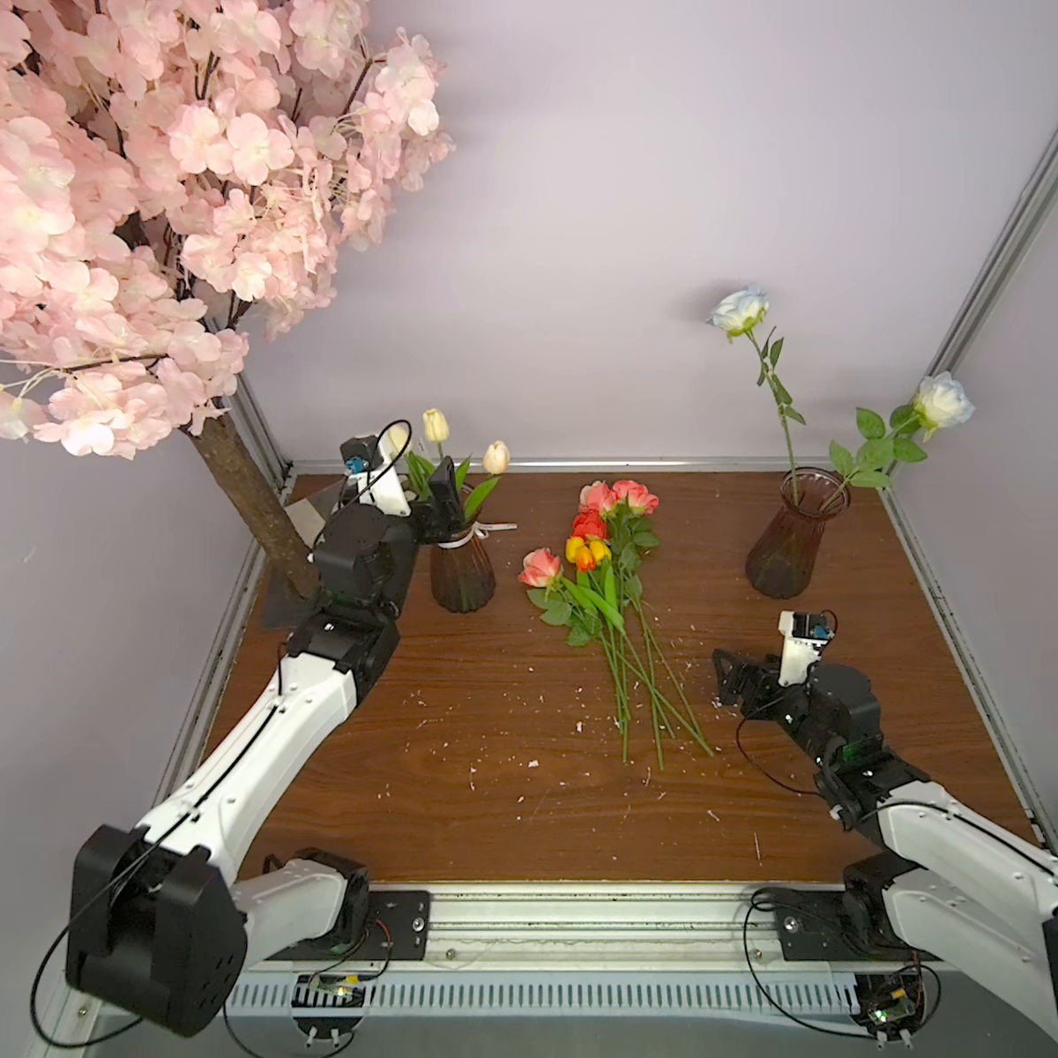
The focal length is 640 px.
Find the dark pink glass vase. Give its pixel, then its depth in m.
(779, 564), 1.007 m
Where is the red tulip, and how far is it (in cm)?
(591, 525), 107.8 cm
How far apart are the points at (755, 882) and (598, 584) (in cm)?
45.2
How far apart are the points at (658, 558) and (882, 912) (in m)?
0.569
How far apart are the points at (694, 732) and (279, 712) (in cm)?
58.0
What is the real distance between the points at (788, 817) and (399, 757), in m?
0.522
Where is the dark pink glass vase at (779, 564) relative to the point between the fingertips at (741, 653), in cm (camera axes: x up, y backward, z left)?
11.3, -13.5, -10.1
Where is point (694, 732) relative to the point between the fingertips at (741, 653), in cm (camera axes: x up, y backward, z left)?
-11.1, -1.2, 6.2
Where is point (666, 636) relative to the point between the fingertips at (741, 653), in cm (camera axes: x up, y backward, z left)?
0.2, -12.5, 8.0
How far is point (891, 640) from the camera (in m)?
0.986
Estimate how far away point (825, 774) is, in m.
0.665
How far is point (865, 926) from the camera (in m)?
0.659
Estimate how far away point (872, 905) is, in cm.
64.8
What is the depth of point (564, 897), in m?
0.782
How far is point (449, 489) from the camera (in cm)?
68.5
